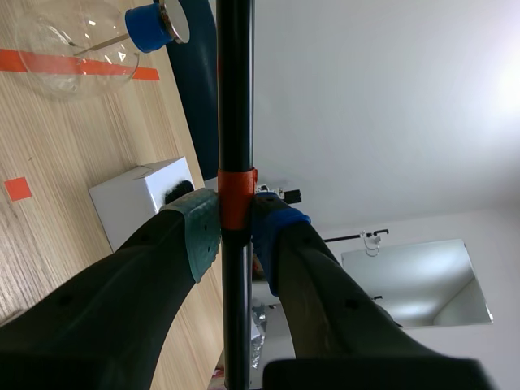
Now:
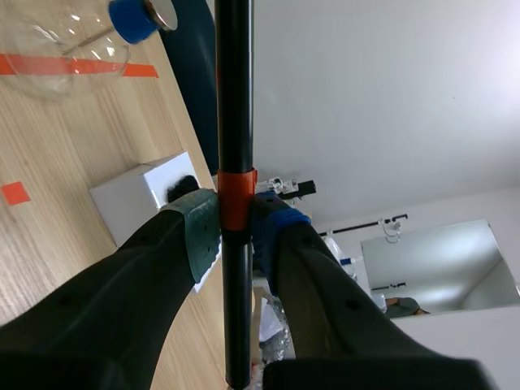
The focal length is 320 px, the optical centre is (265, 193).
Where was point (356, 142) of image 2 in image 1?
[343, 156]
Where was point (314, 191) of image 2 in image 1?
[299, 200]
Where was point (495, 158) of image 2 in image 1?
[473, 181]
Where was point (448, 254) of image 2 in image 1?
[424, 270]
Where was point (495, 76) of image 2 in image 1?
[477, 103]
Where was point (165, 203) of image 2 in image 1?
[163, 204]
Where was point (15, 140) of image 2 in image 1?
[22, 136]
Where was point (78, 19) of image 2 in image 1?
[94, 24]
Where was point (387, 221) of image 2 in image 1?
[368, 235]
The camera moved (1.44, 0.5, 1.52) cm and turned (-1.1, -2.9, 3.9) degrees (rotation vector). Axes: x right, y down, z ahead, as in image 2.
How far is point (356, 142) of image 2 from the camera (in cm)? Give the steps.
In image 1: (343, 156)
Lens distortion: small
With the camera's turn undone = (343, 156) rotated by (1.1, 2.9, -3.9) degrees = (358, 143)
Shift in x = 358 − 356 = 2 px, too small to triangulate
Depth ≈ 187.2 cm
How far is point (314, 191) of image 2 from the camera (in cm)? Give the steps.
In image 1: (299, 200)
Lens distortion: small
With the camera's turn undone = (299, 200) rotated by (1.1, 2.9, -3.9) degrees = (316, 191)
Shift in x = 316 − 314 = 2 px, too small to triangulate
Depth ≈ 200.8 cm
